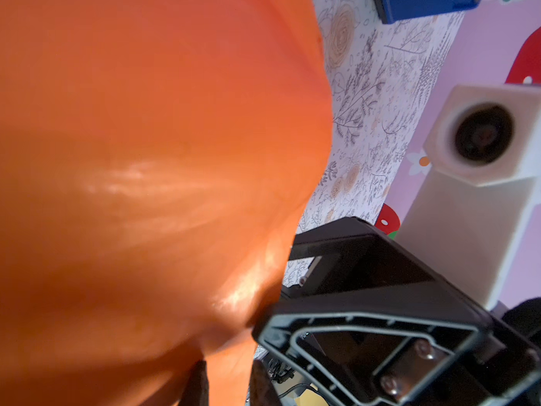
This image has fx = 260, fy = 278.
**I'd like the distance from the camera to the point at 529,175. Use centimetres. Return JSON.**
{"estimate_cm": 11.0}

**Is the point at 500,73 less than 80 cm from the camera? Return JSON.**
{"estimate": true}

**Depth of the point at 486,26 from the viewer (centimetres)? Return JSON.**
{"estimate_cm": 52.6}

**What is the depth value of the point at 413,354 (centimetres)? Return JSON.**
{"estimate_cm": 11.4}

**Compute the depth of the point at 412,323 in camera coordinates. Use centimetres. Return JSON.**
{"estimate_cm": 10.4}

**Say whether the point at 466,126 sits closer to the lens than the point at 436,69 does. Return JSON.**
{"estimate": true}

